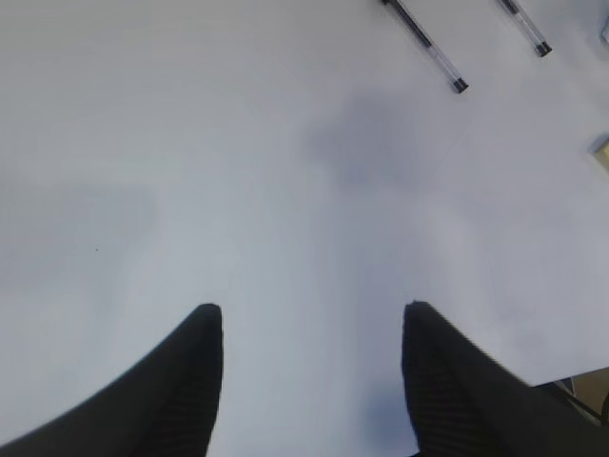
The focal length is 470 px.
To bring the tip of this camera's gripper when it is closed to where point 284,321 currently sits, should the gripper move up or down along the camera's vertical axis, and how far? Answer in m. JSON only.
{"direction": "down", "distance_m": 0.041}

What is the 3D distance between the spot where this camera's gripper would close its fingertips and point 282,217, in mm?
202

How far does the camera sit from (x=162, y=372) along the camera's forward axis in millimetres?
85

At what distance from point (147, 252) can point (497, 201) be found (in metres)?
0.244

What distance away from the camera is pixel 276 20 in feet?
1.086

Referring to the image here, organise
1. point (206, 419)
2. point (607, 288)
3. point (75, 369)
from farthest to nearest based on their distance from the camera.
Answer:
1. point (607, 288)
2. point (75, 369)
3. point (206, 419)

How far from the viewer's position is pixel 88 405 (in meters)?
0.075

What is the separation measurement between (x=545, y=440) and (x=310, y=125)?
28.0 centimetres

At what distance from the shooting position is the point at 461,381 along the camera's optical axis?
0.268ft

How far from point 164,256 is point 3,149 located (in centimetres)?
12.6

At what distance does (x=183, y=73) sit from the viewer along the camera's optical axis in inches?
12.69

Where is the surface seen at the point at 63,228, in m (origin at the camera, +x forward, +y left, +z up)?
(0.308, 0.157, -0.010)

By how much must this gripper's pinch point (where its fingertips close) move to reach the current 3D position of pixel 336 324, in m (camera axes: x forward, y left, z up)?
(0.196, -0.019, -0.043)

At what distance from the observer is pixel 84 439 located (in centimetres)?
6.5

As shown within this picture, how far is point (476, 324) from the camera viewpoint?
32.5 cm

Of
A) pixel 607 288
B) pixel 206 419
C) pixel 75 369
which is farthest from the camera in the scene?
pixel 607 288

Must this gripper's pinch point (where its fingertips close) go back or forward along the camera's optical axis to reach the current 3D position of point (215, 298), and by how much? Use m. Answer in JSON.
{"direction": "forward", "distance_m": 0.192}

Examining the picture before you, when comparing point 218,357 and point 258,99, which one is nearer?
point 218,357

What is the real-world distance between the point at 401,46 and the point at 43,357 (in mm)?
318

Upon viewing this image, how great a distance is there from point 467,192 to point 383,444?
0.180 m

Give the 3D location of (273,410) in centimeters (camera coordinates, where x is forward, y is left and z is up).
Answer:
(30.9, 2.0, -13.0)

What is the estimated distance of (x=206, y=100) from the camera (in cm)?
32.2

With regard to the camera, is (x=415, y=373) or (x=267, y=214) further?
(x=267, y=214)

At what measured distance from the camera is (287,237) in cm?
31.9

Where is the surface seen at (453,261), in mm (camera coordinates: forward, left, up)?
(327, -104, -34)

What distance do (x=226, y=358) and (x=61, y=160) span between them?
0.170 meters

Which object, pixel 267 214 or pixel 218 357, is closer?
pixel 218 357
